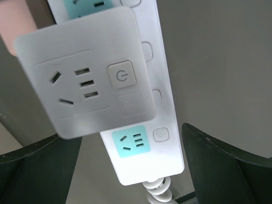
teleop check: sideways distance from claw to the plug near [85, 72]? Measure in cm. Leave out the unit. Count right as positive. -2.2
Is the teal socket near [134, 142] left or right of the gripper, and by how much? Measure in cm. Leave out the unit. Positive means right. +0.2
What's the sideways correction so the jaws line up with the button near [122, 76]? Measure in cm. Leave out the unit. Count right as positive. -0.3
